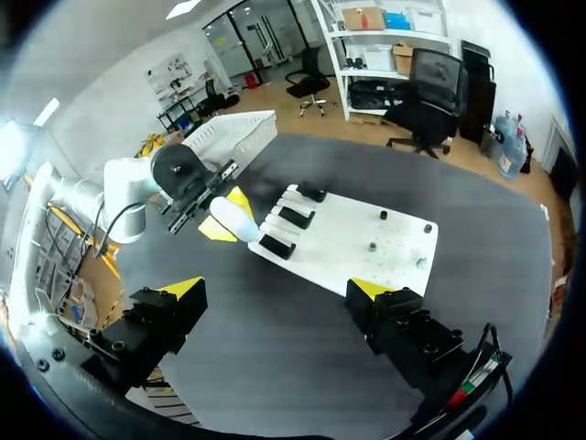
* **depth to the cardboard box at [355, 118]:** 179 cm.
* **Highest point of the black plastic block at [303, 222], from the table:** 3 cm.
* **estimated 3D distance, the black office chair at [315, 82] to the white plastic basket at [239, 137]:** 185 cm.
